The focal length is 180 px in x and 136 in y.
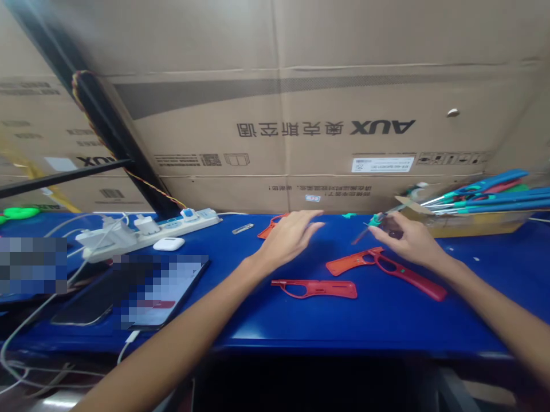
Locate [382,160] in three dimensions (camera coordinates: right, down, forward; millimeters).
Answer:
(264, -147, 413)

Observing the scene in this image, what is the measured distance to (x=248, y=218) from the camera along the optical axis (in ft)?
1.988

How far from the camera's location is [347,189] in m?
0.489

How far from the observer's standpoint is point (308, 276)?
349 millimetres

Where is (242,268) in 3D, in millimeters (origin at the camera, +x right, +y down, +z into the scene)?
(-49, 132, 304)

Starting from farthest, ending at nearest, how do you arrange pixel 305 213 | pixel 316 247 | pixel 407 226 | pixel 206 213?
pixel 206 213
pixel 316 247
pixel 305 213
pixel 407 226

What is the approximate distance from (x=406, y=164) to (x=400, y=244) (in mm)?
291

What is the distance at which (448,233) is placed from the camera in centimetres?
39.1

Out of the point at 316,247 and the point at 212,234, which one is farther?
the point at 212,234

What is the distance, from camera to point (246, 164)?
486mm

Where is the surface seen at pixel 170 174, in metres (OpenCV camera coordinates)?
(-0.280, -0.116, 0.555)

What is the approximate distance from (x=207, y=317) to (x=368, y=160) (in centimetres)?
49.4

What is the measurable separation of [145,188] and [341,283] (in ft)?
1.934

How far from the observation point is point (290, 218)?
1.108 feet

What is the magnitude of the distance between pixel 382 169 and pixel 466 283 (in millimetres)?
337

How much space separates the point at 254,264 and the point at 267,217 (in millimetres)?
318

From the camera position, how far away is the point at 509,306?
7.87 inches

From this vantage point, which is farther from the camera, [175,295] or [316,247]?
[316,247]

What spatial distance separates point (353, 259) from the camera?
1.220 feet

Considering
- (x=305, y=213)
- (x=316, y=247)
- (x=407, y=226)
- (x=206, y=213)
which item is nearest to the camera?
(x=407, y=226)

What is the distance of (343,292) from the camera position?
302mm

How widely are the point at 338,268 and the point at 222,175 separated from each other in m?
0.419
